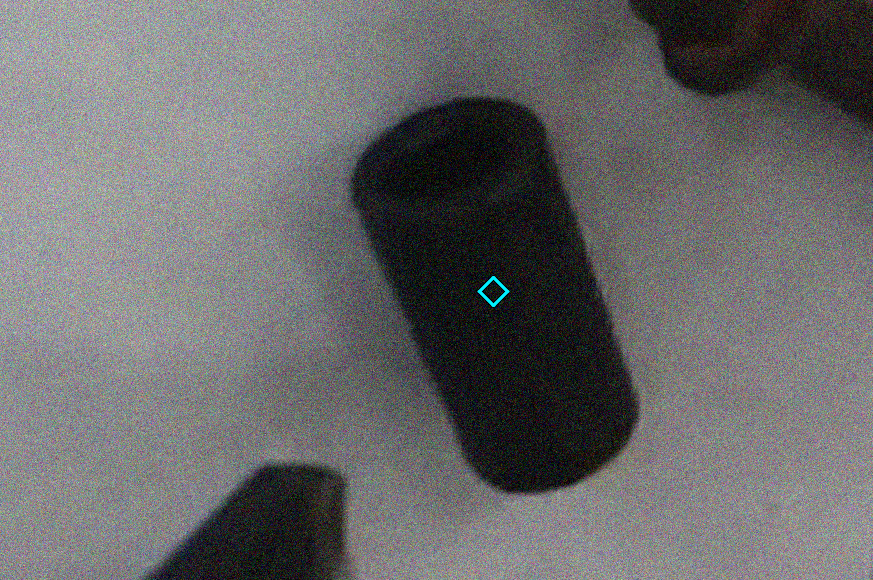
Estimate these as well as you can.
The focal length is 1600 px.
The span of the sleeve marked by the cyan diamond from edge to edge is 17 mm.
